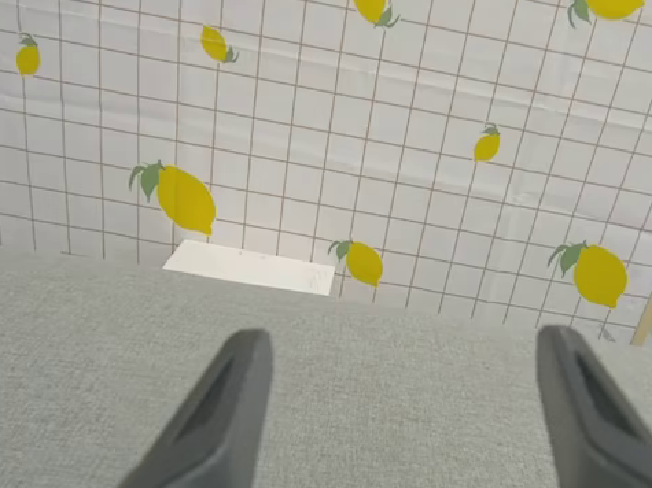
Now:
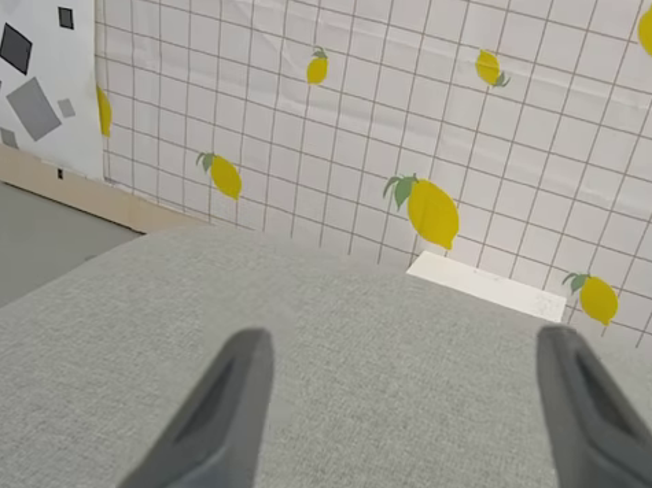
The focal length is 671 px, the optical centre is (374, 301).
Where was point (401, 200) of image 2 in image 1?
[150, 190]
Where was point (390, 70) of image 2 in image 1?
[111, 54]
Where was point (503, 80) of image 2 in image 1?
[232, 55]
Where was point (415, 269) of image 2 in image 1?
[175, 260]
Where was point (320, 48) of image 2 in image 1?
[27, 35]
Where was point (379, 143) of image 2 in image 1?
[114, 132]
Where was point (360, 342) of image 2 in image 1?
[58, 346]
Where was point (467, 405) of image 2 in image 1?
[178, 391]
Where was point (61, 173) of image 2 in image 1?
out of view
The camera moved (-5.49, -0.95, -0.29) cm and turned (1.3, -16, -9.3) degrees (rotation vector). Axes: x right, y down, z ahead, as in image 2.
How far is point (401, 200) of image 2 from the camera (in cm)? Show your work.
In image 1: (150, 190)
Lens distortion: small
With the camera's turn undone = (150, 190) rotated by (-1.3, 16, 9.3) degrees = (363, 192)
Shift in x = 363 - 401 = -38 px
Pixels from centre = 363 - 374 = -11 px
Depth = (focal length · move right - pixels from centre · move ahead) / shift = (671 · (-5.49) - (-11) · (-0.29)) / (-38) = (-3683.79 - 3.19) / (-38) = -3686.98 / (-38) = 97.0 cm
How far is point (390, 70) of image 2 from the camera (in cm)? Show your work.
In image 1: (111, 54)
Lens distortion: small
With the camera's turn undone = (111, 54) rotated by (-1.3, 16, 9.3) degrees = (349, 63)
Shift in x = 349 - 390 = -41 px
Pixels from centre = 349 - 374 = -25 px
Depth = (focal length · move right - pixels from centre · move ahead) / shift = (671 · (-5.49) - (-25) · (-0.29)) / (-41) = (-3683.79 - 7.25) / (-41) = -3691.04 / (-41) = 90.0 cm
